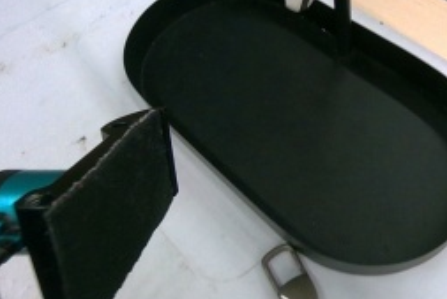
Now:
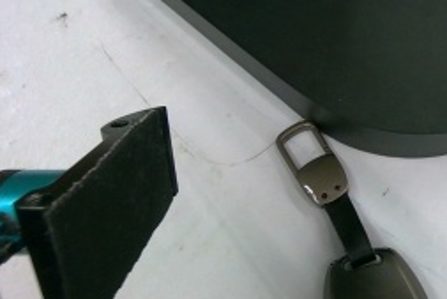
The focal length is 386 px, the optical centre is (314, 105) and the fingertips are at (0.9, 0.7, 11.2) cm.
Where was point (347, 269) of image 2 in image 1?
out of view
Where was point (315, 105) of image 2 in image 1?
[290, 236]
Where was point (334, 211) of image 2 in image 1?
out of view
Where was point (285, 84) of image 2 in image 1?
[266, 214]
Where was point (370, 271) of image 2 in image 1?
out of view
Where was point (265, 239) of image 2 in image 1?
out of view
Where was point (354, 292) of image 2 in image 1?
out of view
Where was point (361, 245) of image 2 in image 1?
out of view
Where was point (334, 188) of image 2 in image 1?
out of view
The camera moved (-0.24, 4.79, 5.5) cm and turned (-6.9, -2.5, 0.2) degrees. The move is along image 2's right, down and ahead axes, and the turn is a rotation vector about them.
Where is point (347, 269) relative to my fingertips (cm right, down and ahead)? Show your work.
Same point in image 1: out of view, so can't triangulate
Depth by eye: about 14.6 cm
Right of the camera = (x - centre x) * depth / focal length = (347 - 314) * 14.6 / 386 = 1.2 cm
Down from the camera = (y - centre y) * depth / focal length = (269 - 105) * 14.6 / 386 = 6.2 cm
Offset = (right, down, depth) - fingertips = (1.2, 6.2, 14.6) - (0.9, 0.7, 11.2) = (0.3, 5.5, 3.4) cm
Between the fingers? no
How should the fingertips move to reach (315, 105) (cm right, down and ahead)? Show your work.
Same point in image 1: (290, 236)
Lens distortion: small
With the camera's turn undone = (290, 236) rotated by (6.9, 2.5, -0.2) degrees = (308, 186)
Shift in y = 186 - 105 = 81 px
Pixels from centre = 186 - 105 = 81 px
Depth = (focal length * move down - pixels from centre * move ahead) / shift = (386 * 4.79 - 81 * 5.5) / 81 = (1848.94 - 445.5) / 81 = 1403.44 / 81 = 17.3 cm
Right of the camera = (x - centre x) * depth / focal length = (315 - 314) * 17.3 / 386 = 0.0 cm
Down from the camera = (y - centre y) * depth / focal length = (105 - 105) * 17.3 / 386 = 0.0 cm
Offset = (right, down, depth) - fingertips = (0.0, 0.0, 17.3) - (0.9, 0.7, 11.2) = (-0.9, -0.7, 6.1) cm
Between the fingers? no
